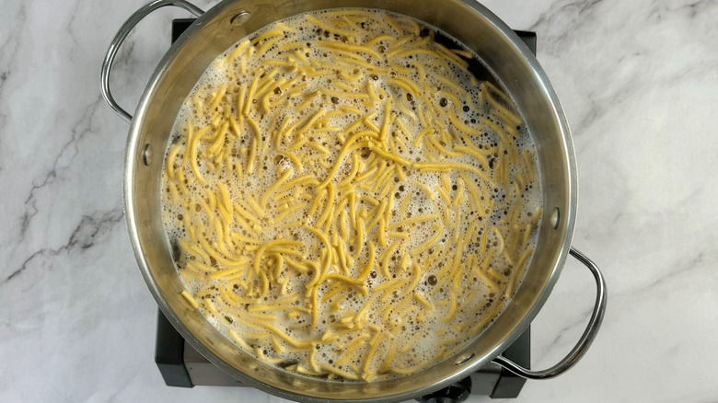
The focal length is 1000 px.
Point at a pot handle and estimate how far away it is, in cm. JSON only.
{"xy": [584, 337], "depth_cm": 62.5}
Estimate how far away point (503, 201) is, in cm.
65.8
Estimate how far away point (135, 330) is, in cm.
71.7
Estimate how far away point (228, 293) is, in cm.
64.6
